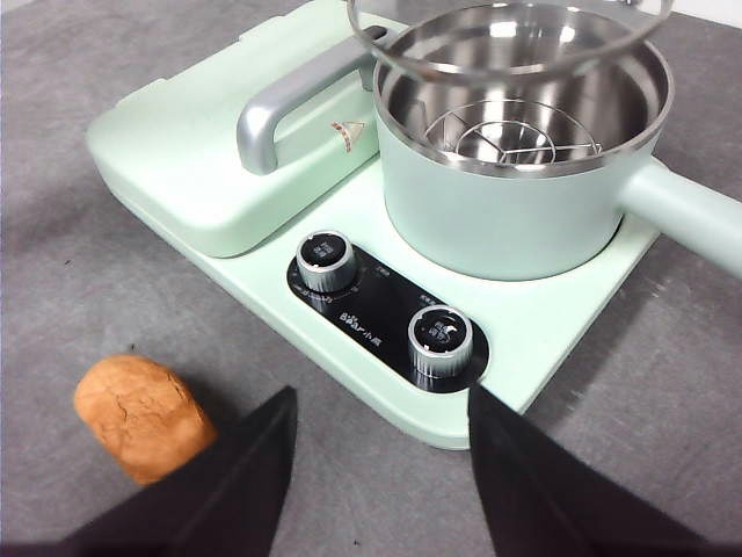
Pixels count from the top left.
- If someone said the camera shows the lid near column 457, row 41 on the gripper's right, would you disagree or agree? Format: JSON
- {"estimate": "agree"}
- Would the knob near column 438, row 331 have a smaller row number than the lid near column 457, row 41 in an image array where row 0 is the top? Format: JSON
- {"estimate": "no"}
